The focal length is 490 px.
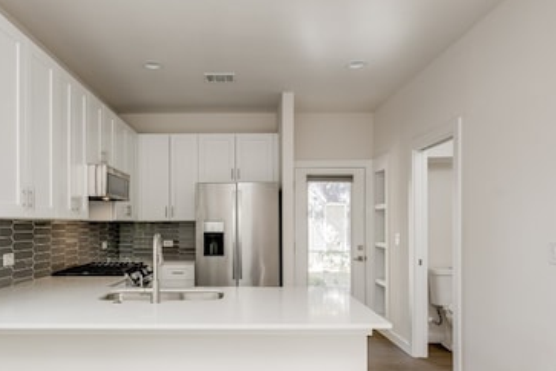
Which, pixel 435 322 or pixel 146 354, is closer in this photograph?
pixel 146 354

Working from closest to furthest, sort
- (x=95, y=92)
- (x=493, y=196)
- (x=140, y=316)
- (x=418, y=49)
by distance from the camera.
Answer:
(x=140, y=316)
(x=493, y=196)
(x=418, y=49)
(x=95, y=92)

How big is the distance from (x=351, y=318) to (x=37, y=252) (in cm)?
252

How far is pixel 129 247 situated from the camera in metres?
5.51

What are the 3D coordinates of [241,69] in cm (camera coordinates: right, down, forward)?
(-33, -97, 427)

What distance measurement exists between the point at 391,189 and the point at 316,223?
1.04 meters

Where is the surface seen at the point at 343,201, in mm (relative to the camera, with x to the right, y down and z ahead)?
(765, 209, 6001)

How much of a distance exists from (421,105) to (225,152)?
80.3 inches

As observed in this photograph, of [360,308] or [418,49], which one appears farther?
[418,49]

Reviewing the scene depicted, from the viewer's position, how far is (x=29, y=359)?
6.95 feet

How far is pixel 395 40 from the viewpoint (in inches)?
150

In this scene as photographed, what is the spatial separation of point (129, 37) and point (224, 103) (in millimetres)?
1963

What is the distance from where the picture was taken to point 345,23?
3425 millimetres

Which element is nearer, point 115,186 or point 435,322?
point 115,186

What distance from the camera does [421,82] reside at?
4530 mm

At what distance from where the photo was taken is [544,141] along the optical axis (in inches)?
110

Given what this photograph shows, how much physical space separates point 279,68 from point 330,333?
2625 millimetres

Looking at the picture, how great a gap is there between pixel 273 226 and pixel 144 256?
166cm

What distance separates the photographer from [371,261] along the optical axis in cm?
584

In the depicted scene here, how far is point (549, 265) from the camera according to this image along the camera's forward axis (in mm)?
2694

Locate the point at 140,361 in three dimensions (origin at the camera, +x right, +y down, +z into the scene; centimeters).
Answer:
(-64, 81, 217)

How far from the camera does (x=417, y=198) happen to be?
475 centimetres

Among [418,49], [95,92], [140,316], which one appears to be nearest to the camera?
[140,316]
